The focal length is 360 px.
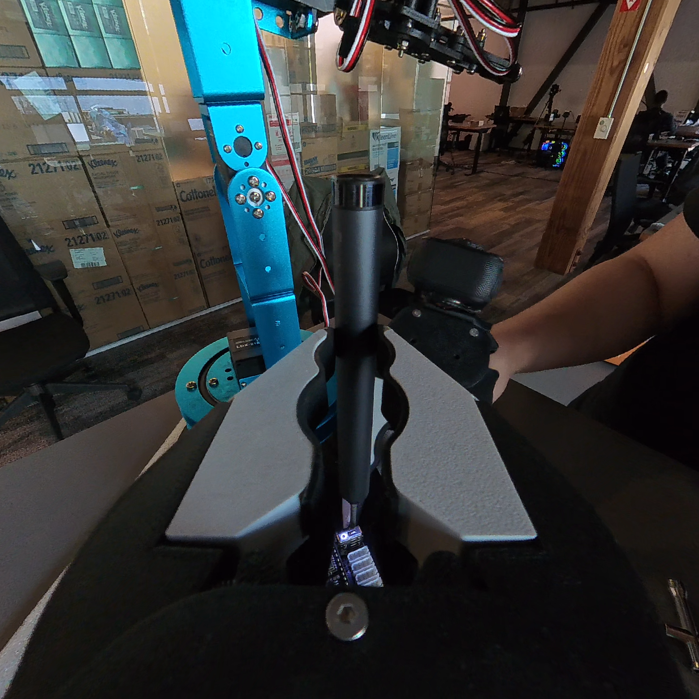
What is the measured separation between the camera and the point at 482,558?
0.193ft

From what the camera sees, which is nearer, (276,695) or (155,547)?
(276,695)

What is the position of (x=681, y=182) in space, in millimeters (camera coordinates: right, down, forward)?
(3036, -1506, 3280)

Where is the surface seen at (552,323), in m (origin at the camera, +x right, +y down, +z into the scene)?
(0.194, -0.023, 0.338)

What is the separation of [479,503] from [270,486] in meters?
0.041

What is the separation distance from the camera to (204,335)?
2.418 m

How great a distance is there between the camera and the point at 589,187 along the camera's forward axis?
2700 mm

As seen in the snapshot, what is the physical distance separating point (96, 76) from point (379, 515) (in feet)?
7.930

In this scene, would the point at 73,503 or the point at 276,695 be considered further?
the point at 73,503

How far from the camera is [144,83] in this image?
193.5cm

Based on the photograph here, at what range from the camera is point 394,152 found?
3279mm

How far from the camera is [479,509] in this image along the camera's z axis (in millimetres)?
66

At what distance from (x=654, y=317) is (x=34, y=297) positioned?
89.70 inches

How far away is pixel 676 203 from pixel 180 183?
4.007 meters

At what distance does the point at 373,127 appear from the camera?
302.9cm

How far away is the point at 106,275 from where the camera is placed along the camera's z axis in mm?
2150

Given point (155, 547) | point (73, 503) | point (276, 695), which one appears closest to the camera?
point (276, 695)

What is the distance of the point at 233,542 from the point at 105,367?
2.500 metres

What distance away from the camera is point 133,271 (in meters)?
2.241

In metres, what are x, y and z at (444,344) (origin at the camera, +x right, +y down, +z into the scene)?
(0.064, -0.002, 0.240)

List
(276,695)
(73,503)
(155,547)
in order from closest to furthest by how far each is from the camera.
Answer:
(276,695) → (155,547) → (73,503)

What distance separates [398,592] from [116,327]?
2.681m

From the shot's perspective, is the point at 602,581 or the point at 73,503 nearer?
the point at 602,581
